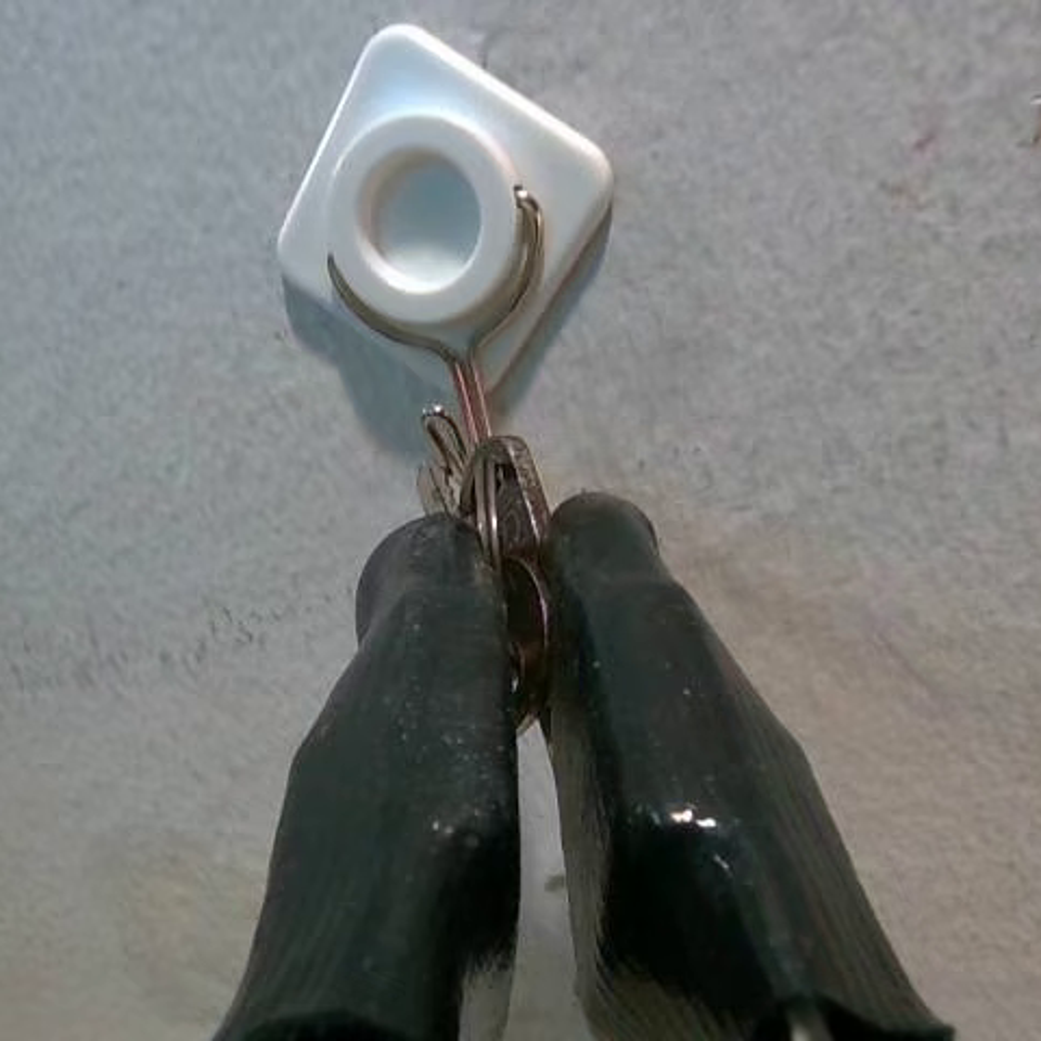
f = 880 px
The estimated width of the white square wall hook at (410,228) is 4.1 cm.
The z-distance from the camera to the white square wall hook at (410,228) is 12.5 cm.
